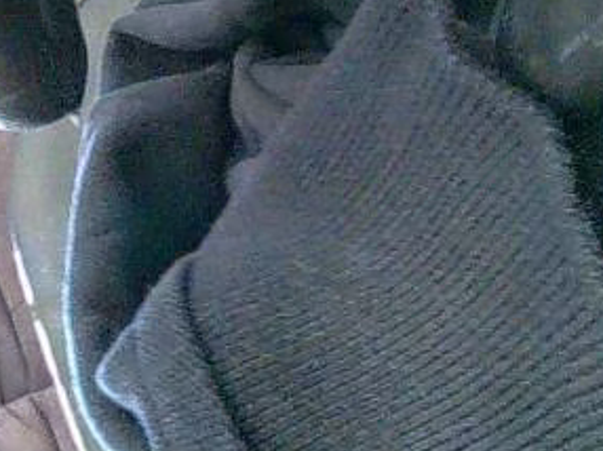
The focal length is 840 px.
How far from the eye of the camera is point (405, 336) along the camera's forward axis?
0.089 m

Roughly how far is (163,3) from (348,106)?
0.178ft

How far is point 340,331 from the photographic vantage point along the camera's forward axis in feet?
0.305

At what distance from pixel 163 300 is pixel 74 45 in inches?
1.42

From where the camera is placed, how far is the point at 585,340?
3.03 inches

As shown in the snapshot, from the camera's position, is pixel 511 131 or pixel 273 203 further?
pixel 273 203

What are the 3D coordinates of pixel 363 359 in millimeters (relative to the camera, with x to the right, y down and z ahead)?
(7, 14, 91)

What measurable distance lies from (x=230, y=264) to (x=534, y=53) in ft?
0.147

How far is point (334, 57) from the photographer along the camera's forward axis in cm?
9.7

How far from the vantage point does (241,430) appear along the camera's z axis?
0.097 metres

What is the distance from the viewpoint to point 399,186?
8.9 centimetres

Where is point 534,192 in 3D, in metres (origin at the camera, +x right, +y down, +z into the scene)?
(0.022, -0.003, 0.079)

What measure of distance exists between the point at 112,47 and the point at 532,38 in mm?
85

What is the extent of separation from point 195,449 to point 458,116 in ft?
0.160

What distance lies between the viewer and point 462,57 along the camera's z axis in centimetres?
8.1

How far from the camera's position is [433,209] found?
0.086 metres

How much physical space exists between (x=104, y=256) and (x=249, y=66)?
0.160ft

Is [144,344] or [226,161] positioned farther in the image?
[226,161]

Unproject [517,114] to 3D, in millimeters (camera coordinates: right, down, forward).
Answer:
(20, -11, 78)

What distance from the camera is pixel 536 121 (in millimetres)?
77

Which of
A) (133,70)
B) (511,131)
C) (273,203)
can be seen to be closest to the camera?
(511,131)

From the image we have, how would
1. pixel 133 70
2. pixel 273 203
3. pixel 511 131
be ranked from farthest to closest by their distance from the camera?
pixel 133 70 → pixel 273 203 → pixel 511 131
